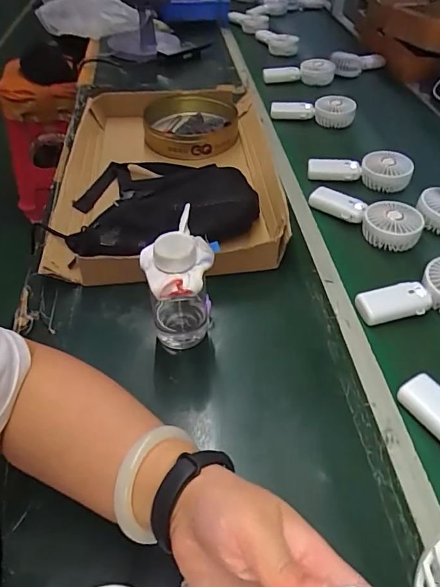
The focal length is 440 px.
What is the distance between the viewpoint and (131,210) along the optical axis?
0.639 meters

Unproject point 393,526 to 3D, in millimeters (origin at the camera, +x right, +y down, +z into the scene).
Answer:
(155, 207, 402)

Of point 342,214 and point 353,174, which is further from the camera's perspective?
point 353,174

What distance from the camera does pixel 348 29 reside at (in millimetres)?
1369

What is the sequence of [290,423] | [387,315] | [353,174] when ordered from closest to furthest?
1. [290,423]
2. [387,315]
3. [353,174]

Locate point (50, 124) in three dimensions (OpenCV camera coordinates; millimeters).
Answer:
(-543, -543, 1372)

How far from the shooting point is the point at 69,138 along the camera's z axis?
0.830m

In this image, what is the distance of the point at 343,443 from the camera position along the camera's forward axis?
0.457m

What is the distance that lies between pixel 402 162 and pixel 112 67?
705 millimetres

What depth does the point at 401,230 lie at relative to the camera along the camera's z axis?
2.115 ft

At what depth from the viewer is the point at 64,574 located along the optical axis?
1.269 ft

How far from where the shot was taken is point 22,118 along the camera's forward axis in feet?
4.384

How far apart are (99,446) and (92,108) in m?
0.705

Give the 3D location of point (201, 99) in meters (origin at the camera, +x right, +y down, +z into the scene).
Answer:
(-0.038, -0.398, 0.866)

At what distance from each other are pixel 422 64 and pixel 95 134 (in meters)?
0.796

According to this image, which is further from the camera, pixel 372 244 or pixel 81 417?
pixel 372 244

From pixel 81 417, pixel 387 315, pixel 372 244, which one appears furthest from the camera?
pixel 372 244

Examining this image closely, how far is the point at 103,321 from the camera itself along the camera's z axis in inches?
22.11

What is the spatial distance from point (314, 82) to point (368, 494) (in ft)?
3.140

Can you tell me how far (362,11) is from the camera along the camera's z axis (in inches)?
50.81

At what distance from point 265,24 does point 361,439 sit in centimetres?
118.2

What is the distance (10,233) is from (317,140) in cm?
173.6
